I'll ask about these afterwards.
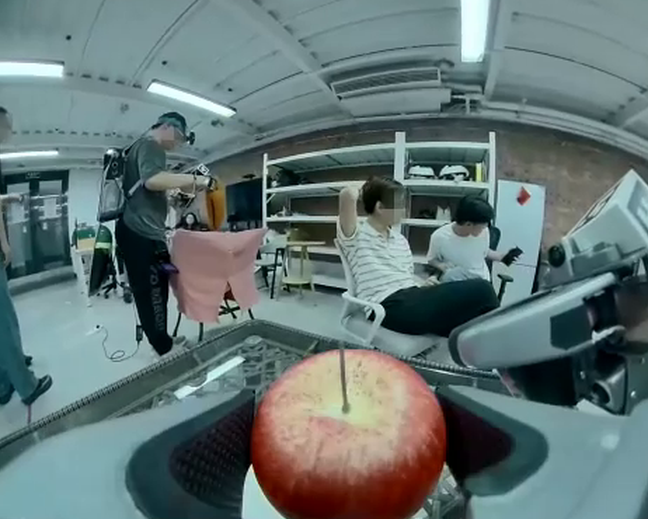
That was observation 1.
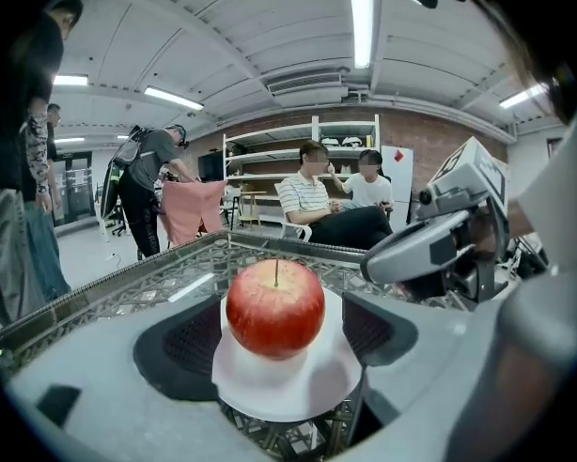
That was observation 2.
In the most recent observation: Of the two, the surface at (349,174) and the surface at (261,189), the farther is the surface at (261,189).
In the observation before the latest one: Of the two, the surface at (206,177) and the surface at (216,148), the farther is the surface at (216,148).
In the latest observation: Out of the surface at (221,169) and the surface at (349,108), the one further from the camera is the surface at (221,169).
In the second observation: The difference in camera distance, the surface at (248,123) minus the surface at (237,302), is 3.03 m.
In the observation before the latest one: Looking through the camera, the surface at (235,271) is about 1.40 m away.
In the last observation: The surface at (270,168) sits 3.22 m from the camera.
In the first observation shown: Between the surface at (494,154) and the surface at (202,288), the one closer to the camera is the surface at (202,288).
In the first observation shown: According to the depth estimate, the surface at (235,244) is 1.33 m from the camera.
